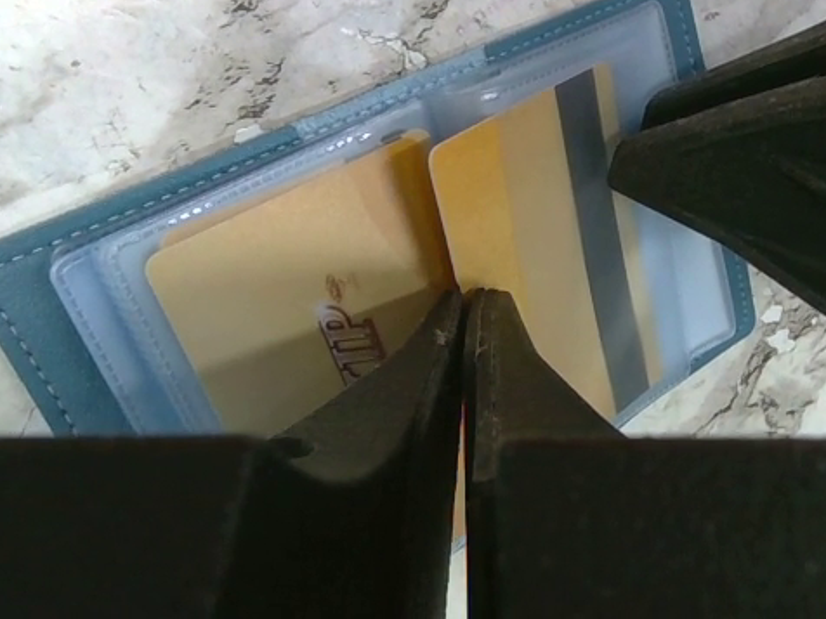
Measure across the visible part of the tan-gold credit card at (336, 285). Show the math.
Physical span ≈ 5.0 cm
Edge pixels: (186, 350), (443, 240)
Apparent span = √((443 − 186)² + (350 − 240)²) = 280 px
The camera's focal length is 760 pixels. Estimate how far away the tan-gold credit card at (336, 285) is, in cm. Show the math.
Distance from the camera = focal length × physical span / apparent span = 760 × 5.0 / 280 = 13.6 cm
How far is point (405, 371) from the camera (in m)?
0.099
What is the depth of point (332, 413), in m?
0.085
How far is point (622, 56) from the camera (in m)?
0.175
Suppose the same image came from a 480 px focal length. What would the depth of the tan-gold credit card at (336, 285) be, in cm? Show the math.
Distance from the camera = focal length × physical span / apparent span = 480 × 5.0 / 280 = 8.6 cm
